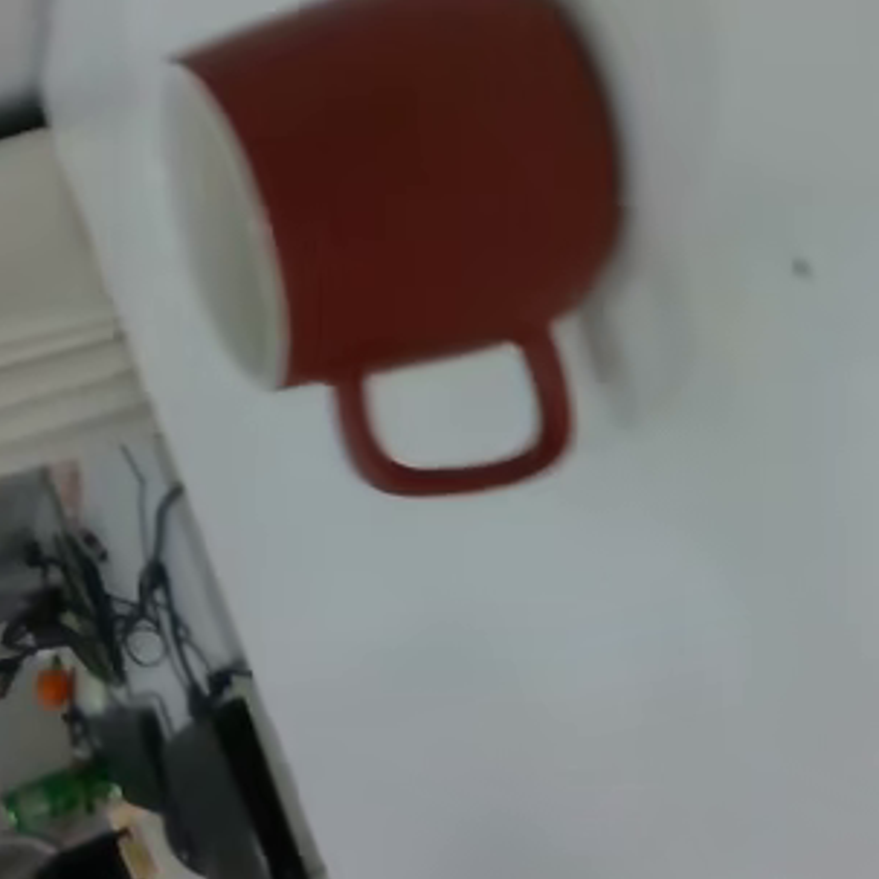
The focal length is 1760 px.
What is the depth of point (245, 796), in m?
1.345
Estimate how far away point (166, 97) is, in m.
0.408
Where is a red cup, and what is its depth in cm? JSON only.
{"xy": [393, 155], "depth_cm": 37.8}
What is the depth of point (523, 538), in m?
0.536
